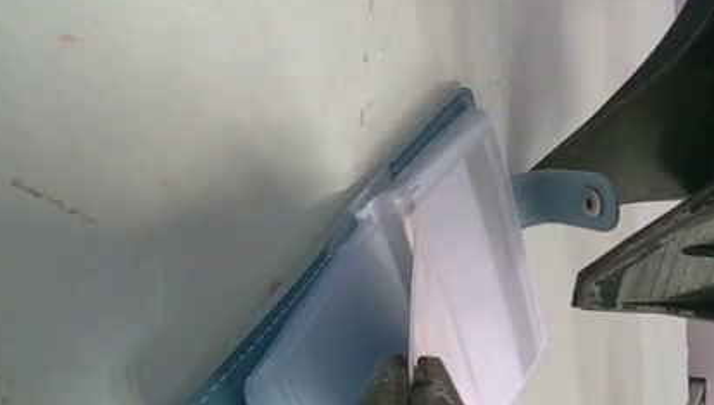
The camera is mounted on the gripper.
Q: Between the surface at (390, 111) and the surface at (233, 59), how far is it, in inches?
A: approx. 2.5 inches
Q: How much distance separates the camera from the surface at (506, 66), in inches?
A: approx. 11.3 inches
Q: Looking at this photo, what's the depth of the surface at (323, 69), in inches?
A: approx. 7.4 inches
